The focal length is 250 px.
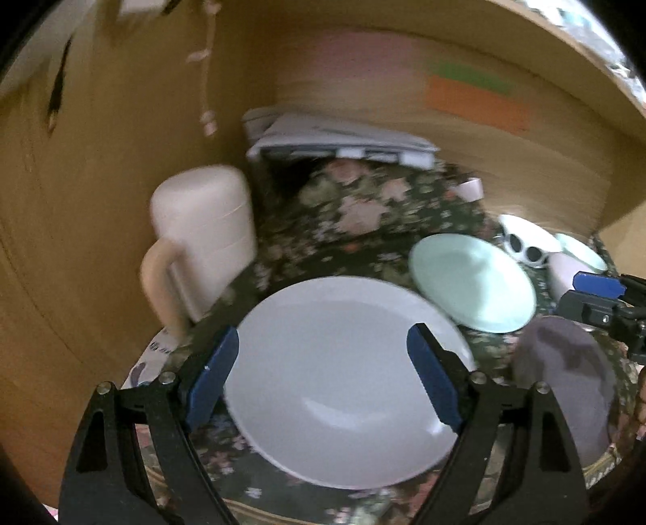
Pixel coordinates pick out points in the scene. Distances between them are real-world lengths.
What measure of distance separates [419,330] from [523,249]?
349 millimetres

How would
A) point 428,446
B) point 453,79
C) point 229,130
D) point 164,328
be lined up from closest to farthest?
point 428,446 < point 164,328 < point 229,130 < point 453,79

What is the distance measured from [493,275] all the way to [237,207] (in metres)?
0.33

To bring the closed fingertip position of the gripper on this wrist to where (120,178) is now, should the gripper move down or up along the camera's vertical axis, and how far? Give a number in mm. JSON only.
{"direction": "up", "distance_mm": 94}

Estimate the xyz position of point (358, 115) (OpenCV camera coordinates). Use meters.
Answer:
(0.059, -0.240, 0.358)

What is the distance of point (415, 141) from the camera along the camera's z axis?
0.28 metres

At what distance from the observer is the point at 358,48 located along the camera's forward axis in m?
0.29

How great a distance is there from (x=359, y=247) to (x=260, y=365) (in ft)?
0.68

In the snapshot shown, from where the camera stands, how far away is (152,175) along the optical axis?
6.16 inches

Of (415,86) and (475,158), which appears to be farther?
(475,158)

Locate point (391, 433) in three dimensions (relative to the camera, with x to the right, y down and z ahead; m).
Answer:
(0.049, 0.124, 0.140)

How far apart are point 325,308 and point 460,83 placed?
1.334 ft

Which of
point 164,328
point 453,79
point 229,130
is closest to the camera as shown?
point 164,328

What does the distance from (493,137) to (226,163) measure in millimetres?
429

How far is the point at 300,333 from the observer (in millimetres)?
209

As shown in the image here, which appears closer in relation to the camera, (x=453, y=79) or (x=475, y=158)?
(x=453, y=79)

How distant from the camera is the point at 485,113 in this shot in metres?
0.30

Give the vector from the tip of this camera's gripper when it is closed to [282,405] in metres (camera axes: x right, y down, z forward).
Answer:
(-0.030, 0.071, 0.026)

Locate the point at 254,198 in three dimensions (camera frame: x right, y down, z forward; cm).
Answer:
(-9.8, -8.7, 33.4)

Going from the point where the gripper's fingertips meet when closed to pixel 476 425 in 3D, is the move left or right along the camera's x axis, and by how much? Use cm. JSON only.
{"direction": "right", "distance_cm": 4.2}

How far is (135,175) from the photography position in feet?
0.46

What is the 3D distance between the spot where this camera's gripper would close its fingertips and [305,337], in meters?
0.09

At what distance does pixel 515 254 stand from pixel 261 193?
0.42 m

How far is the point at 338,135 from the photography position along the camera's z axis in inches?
10.39

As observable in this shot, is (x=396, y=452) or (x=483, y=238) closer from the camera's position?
(x=396, y=452)

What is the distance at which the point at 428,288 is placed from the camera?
0.860 ft

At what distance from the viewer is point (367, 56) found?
0.962 feet
